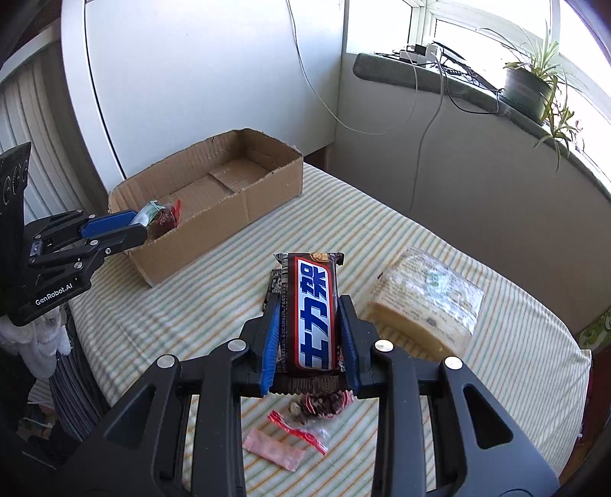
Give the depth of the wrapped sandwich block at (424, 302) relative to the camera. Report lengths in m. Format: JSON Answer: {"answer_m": 0.19}
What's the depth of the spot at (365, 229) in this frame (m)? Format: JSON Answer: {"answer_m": 0.30}
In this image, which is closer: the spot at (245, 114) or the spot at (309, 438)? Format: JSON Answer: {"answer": "spot at (309, 438)"}
